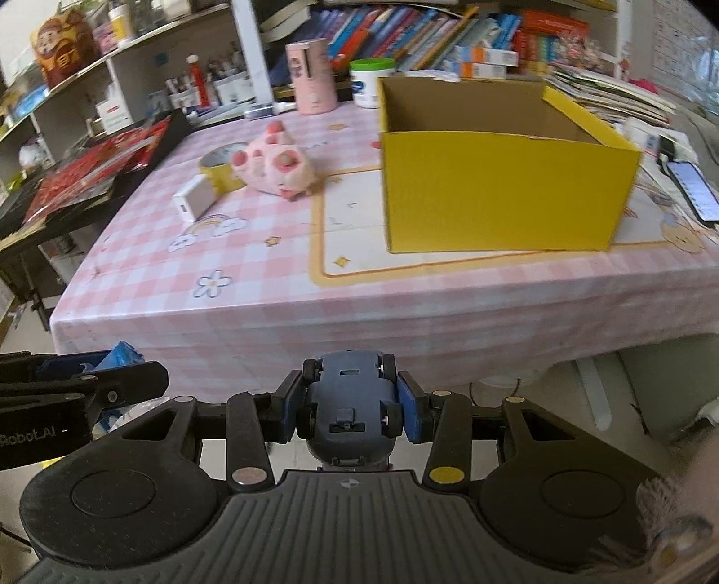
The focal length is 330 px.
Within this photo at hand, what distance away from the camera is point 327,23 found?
60.3 cm

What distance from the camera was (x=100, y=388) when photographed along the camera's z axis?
0.101m

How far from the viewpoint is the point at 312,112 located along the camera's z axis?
631 mm

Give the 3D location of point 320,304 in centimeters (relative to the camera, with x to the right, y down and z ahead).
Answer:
(-2.2, 0.5, 29.0)

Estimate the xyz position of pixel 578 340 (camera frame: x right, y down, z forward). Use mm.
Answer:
(284, 52, 338)

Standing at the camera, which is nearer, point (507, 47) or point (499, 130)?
point (499, 130)

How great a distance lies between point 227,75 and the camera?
2.506 feet

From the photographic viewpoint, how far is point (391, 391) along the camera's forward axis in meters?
0.118

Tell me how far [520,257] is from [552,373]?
90.0 cm

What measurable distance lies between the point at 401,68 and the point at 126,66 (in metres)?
0.781

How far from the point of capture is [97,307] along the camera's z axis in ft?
1.059

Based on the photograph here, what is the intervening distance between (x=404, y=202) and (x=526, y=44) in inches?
32.65

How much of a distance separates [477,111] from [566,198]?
0.217m

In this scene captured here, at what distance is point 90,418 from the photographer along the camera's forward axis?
0.086 m

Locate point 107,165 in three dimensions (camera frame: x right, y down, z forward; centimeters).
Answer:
(-47.5, -26.5, 50.5)

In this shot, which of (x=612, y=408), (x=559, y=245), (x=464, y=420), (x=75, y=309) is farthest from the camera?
(x=612, y=408)

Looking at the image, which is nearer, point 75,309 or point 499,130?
point 75,309

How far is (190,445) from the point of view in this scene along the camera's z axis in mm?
69

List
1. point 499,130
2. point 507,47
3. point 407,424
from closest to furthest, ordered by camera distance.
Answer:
point 407,424
point 499,130
point 507,47

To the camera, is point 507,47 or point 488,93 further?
point 507,47

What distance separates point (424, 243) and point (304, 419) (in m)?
0.225

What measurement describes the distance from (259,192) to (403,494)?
43.4 centimetres

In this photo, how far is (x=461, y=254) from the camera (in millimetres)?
299
